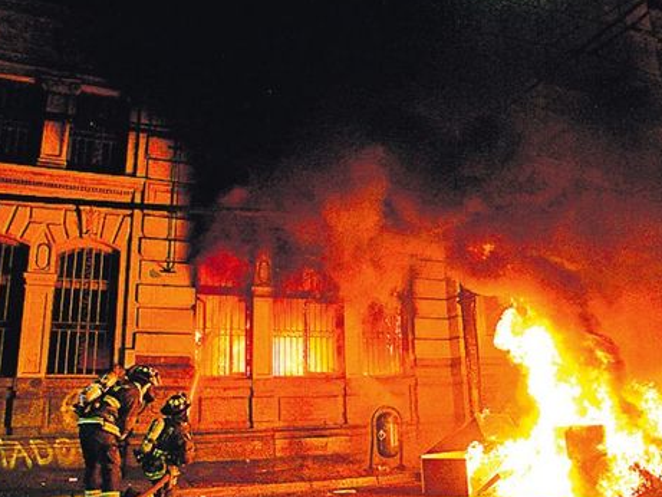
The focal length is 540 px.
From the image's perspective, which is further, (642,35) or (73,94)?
(642,35)

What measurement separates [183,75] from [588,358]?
9985 mm

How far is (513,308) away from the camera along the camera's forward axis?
1144 cm

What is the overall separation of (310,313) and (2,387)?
20.1 ft

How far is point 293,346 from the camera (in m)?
12.2

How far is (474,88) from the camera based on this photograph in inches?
615

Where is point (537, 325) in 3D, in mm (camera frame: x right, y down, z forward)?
(3899, 1448, 10155)

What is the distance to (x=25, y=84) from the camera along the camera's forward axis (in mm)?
11420

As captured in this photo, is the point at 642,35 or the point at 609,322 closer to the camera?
the point at 609,322

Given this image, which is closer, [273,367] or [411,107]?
[273,367]

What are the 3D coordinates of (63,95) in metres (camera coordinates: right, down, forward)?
(-5.56, -3.19, 11.45)

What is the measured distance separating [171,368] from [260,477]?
2.71m

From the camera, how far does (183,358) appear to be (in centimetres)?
1093

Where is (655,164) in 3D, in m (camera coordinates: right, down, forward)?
(9.82, -2.54, 16.18)

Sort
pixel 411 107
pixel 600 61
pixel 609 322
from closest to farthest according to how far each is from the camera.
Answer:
pixel 609 322, pixel 411 107, pixel 600 61

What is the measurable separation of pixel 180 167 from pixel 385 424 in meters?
7.26

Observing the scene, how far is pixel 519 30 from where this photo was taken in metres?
16.9

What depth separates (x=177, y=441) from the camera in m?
7.88

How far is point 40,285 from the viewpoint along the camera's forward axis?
1047cm

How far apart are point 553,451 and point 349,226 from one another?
18.4ft

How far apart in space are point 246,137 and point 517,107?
7.74m

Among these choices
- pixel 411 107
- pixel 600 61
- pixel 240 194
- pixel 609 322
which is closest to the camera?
pixel 609 322

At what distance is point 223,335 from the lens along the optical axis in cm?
1167
